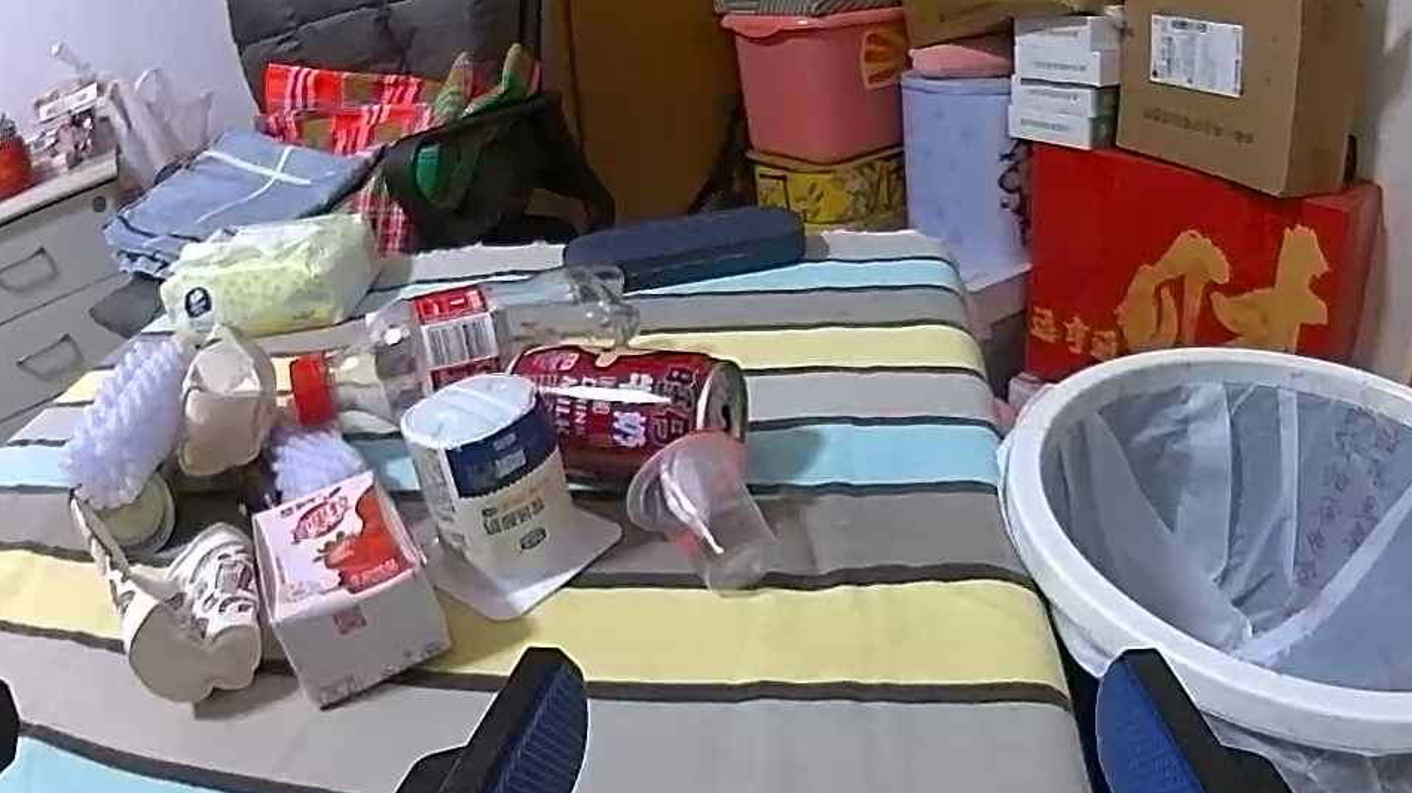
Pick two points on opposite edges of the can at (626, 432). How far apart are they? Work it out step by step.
Physical size ≈ 4.8 cm
Edges: (624, 485), (631, 350)
Size in pixels = √((631 - 624)² + (485 - 350)²) = 135 px
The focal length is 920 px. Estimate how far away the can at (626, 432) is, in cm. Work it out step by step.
Distance from the camera = focal length × physical size / size in pixels = 920 × 4.8 / 135 = 32.7 cm
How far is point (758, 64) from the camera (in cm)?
114.7
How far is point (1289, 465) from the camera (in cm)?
40.9
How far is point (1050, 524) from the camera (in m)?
0.29
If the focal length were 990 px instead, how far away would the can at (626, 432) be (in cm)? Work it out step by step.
Distance from the camera = focal length × physical size / size in pixels = 990 × 4.8 / 135 = 35.2 cm
